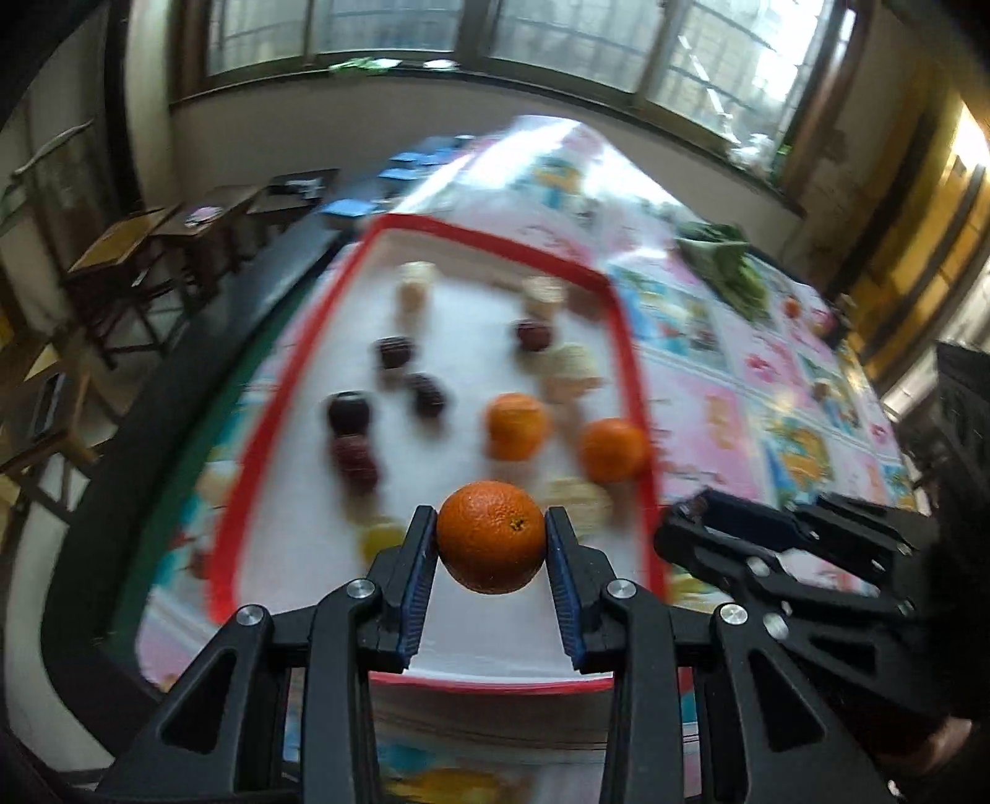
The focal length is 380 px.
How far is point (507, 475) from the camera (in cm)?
20.1
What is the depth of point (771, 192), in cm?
95.5
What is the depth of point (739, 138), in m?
0.901
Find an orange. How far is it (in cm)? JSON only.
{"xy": [489, 526], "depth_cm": 10.2}
